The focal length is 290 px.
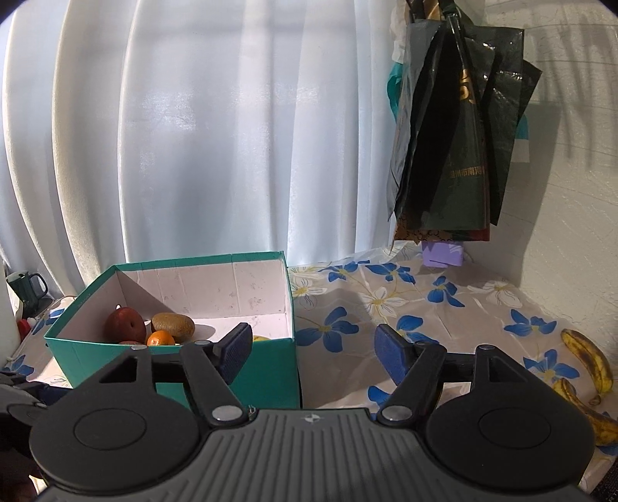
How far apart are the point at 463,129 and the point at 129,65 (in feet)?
1.813

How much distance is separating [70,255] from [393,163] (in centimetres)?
69.0

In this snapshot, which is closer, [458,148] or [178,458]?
[178,458]

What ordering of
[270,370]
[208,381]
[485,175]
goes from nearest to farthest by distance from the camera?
1. [208,381]
2. [270,370]
3. [485,175]

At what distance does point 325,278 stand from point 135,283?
1.143 feet

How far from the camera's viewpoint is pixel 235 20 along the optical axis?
38.5 centimetres

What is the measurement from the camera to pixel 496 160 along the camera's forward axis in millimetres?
336

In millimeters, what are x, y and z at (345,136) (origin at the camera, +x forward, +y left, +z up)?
(526, -64, 242)

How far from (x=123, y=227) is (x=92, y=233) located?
2.98 inches

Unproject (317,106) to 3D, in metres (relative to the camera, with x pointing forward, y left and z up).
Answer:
(0.496, -0.009, 0.294)

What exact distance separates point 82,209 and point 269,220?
0.388 meters

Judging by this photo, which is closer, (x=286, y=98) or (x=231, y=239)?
(x=286, y=98)

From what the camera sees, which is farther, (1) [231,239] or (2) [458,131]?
(1) [231,239]

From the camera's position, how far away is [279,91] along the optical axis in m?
0.475

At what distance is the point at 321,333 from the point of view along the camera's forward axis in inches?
16.00

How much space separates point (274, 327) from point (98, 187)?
0.419 metres

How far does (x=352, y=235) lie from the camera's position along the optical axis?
62.7 centimetres

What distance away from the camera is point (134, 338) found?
13.19 inches

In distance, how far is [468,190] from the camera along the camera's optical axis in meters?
0.342

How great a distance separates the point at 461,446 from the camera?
4.2cm

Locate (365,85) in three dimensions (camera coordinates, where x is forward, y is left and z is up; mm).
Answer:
(497, -108, 353)

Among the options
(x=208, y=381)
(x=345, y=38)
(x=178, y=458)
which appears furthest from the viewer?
(x=345, y=38)

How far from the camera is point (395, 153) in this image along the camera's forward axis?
1.460 ft
